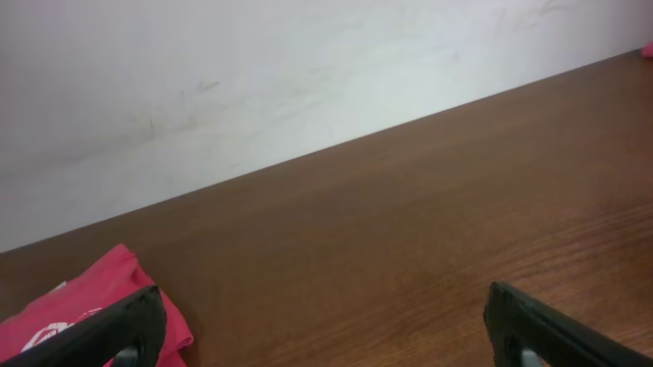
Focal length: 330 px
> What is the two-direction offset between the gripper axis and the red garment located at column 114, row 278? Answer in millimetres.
It's 235 mm left and 181 mm down.
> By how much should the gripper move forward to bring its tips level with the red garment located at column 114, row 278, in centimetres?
About 20.8 cm along the axis.
